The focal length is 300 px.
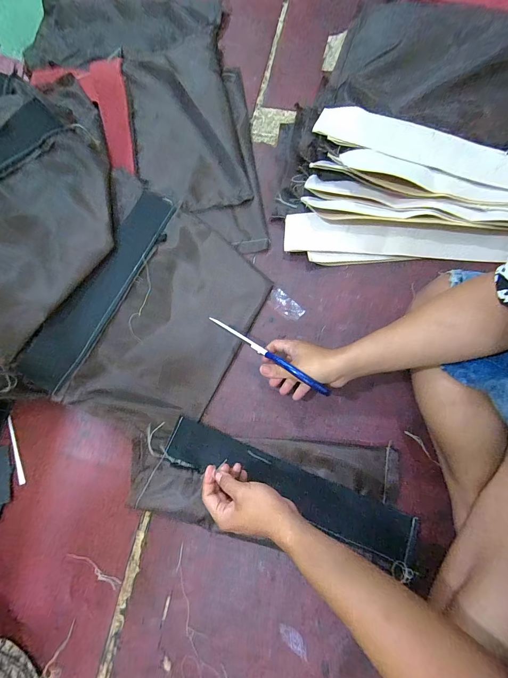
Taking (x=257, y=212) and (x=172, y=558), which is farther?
(x=257, y=212)

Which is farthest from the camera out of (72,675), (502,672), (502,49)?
(502,49)

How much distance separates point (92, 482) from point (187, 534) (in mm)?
191

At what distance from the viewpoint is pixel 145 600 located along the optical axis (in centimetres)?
48.8

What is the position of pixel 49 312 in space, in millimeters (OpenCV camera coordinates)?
(-346, -45, 515)

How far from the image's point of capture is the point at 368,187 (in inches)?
22.25

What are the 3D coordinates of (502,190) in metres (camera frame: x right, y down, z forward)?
(0.450, -0.269, 0.551)

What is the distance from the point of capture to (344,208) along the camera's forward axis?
56.4cm

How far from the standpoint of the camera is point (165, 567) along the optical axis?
49.4cm

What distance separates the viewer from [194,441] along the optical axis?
520mm

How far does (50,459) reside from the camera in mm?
556

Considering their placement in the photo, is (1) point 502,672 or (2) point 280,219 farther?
(2) point 280,219

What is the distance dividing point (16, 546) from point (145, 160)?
0.760 meters

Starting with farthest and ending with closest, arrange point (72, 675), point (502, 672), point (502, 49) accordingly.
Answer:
point (502, 49), point (72, 675), point (502, 672)

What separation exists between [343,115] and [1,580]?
1040 mm

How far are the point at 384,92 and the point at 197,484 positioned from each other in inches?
31.99

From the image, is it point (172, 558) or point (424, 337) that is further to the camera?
point (172, 558)

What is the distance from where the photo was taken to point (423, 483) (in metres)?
0.483

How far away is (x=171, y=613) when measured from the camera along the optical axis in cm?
48.4

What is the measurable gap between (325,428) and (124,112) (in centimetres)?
79.1

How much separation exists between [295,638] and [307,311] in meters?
0.524

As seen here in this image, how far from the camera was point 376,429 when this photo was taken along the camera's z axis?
518 mm

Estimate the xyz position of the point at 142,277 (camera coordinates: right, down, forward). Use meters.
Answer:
(-0.207, -0.114, 0.569)
